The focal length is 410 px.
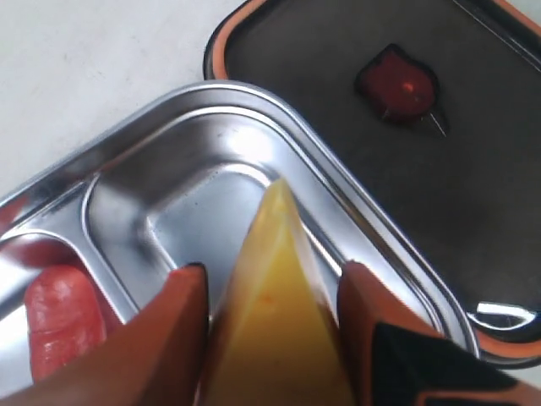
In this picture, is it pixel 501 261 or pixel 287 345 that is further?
pixel 501 261

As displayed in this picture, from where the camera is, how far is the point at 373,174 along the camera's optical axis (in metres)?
0.207

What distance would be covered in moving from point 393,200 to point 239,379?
0.154 metres

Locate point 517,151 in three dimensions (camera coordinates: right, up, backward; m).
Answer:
(0.123, 0.016, -0.209)

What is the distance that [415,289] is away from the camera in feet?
0.478

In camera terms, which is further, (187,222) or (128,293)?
(187,222)

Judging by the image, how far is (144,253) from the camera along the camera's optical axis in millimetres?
183

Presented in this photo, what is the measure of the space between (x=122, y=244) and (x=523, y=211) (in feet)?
0.602

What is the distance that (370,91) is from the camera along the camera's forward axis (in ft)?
0.705

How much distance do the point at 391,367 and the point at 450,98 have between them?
0.602ft

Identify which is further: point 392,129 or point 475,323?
point 392,129

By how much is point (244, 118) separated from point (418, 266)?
0.276 ft

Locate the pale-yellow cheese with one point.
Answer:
[283,321]

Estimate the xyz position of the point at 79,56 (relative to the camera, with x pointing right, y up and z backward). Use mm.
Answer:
(-105, 71, -232)

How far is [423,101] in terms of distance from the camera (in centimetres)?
20.9

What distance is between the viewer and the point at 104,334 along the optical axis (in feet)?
0.564

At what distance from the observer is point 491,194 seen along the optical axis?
0.203 m

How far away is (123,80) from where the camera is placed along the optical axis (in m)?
0.226
